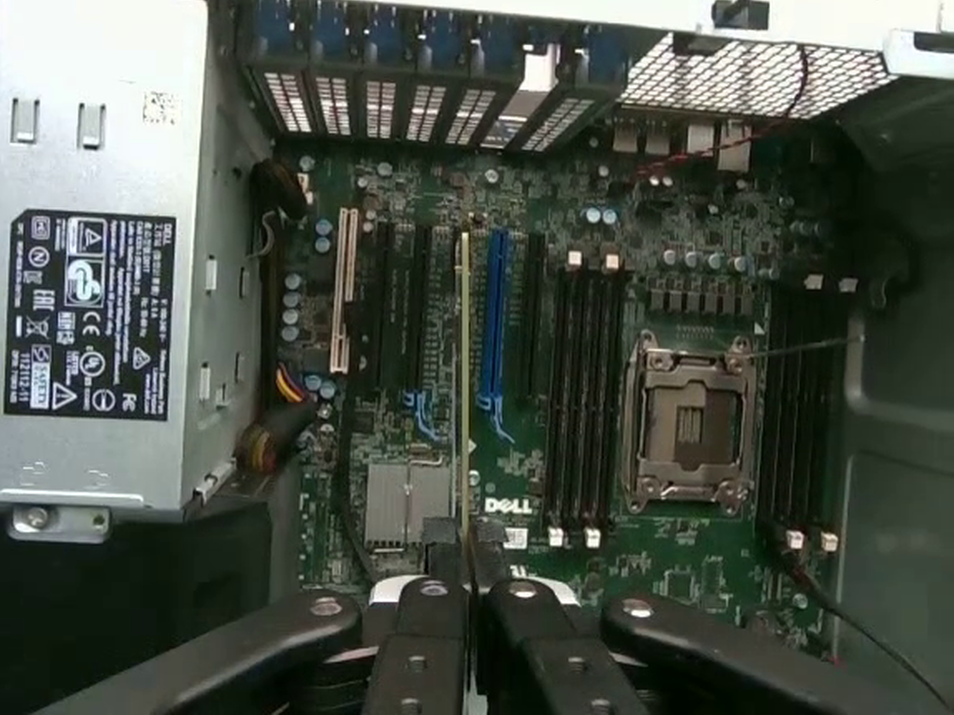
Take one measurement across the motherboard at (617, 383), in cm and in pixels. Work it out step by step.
Real size: about 31.0 cm
Opposite edges: (279, 362), (830, 397)
Size in pixels = sqrt((830 - 279)^2 + (397 - 362)^2) = 552 px
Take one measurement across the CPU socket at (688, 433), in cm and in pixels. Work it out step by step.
Real size: about 8.2 cm
Opposite edges: (687, 499), (690, 353)
Size in pixels = sqrt((690 - 687)^2 + (499 - 353)^2) = 146 px
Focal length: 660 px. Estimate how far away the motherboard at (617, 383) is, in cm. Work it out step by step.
Distance = focal length * real size / size in pixels = 660 * 31.0 / 552 = 37.1 cm
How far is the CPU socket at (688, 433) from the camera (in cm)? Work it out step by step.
Distance = focal length * real size / size in pixels = 660 * 8.2 / 146 = 37.1 cm
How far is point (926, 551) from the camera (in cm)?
31.6
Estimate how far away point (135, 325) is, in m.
0.204
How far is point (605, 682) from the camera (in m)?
0.077
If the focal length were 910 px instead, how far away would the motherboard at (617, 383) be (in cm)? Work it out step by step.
Distance = focal length * real size / size in pixels = 910 * 31.0 / 552 = 51.1 cm
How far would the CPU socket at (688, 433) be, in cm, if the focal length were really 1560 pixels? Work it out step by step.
Distance = focal length * real size / size in pixels = 1560 * 8.2 / 146 = 87.6 cm
